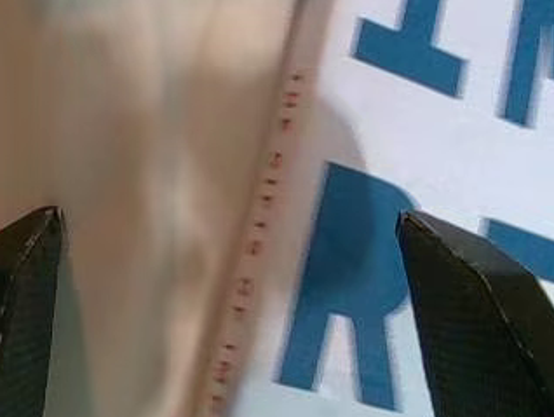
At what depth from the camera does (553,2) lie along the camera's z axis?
151 mm

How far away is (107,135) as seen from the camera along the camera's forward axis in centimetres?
11.6

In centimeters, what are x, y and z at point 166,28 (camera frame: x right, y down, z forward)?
(-1.9, -3.1, 12.0)

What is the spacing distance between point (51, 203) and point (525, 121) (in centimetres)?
9.4

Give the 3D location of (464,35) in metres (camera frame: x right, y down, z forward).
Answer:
(0.036, -0.034, 0.143)

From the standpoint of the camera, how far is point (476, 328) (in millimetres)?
91

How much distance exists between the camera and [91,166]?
116mm

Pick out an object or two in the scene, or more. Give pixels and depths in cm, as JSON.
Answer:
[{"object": "cover", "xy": [520, 133], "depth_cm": 14.7}]

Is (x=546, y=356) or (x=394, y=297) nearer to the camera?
(x=546, y=356)

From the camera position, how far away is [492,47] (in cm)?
14.5

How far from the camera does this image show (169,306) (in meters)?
0.125

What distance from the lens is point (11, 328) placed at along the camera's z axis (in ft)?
0.260

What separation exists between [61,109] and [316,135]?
1.81 inches

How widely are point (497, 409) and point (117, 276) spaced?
0.203ft

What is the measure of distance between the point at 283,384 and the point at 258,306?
0.014 m

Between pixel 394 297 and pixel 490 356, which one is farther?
pixel 394 297

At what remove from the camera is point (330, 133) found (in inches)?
5.16

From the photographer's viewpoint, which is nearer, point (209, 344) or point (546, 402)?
point (546, 402)
